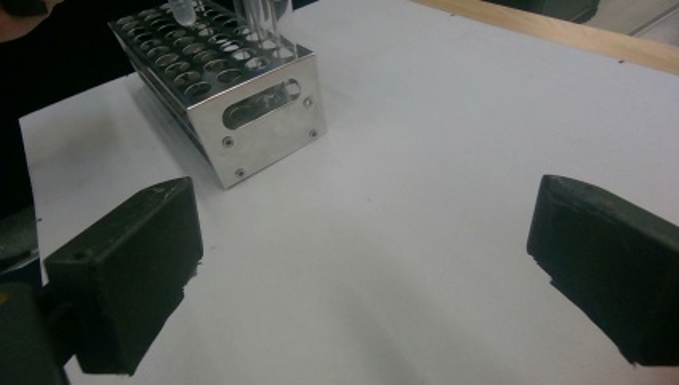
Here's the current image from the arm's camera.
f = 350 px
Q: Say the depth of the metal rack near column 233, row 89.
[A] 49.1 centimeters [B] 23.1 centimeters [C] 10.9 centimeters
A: [B] 23.1 centimeters
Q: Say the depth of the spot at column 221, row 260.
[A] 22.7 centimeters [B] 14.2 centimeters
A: [A] 22.7 centimeters
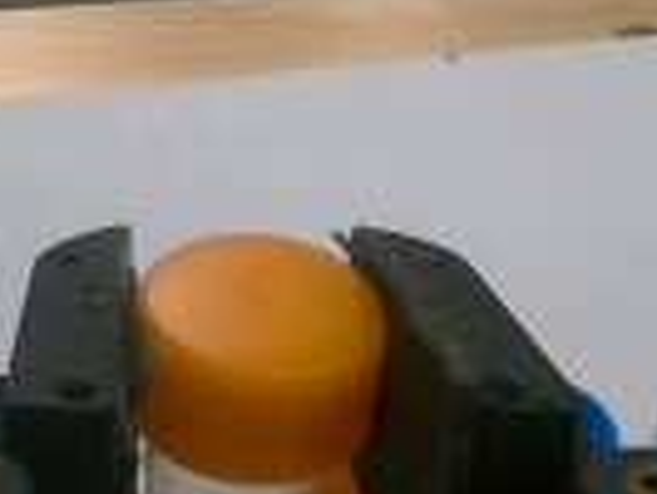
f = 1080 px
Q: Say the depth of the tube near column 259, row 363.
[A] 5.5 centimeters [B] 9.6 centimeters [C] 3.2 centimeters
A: [B] 9.6 centimeters
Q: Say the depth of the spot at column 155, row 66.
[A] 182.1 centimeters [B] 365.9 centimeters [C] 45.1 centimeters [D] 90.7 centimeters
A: [C] 45.1 centimeters
